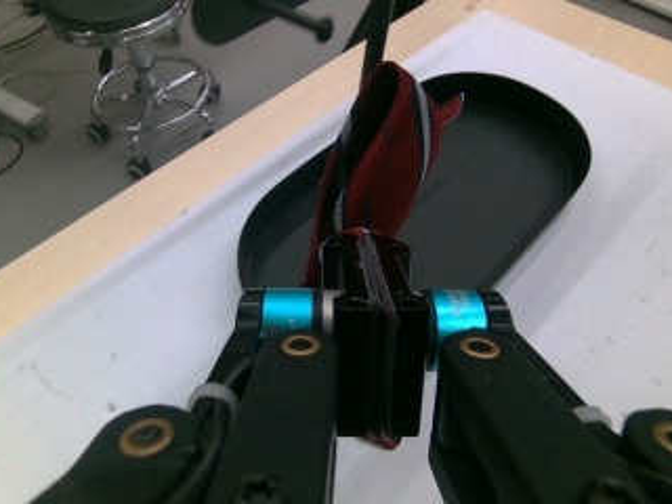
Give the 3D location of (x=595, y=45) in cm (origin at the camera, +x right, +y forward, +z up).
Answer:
(27.8, 49.7, 22.2)

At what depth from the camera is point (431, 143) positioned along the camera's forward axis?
134 mm

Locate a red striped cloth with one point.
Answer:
[381, 137]

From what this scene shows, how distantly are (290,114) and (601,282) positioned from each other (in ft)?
0.966

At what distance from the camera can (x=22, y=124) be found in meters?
1.307

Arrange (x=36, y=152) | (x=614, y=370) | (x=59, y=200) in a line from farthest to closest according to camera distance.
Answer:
1. (x=36, y=152)
2. (x=59, y=200)
3. (x=614, y=370)

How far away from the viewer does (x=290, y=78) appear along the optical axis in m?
1.479

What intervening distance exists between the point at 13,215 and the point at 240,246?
3.974ft

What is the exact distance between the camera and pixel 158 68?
4.477 ft

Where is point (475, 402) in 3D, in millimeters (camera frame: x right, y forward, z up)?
(19, 63, -20)

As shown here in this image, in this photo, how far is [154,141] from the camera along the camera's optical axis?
1326mm

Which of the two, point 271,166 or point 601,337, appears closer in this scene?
point 601,337

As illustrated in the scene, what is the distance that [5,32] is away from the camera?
1644 millimetres

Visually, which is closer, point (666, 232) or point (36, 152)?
point (666, 232)

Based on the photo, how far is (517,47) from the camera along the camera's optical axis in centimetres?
46.5

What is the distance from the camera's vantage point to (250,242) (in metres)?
0.313

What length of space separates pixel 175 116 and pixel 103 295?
3.813 feet

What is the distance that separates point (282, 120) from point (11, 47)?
1.748m
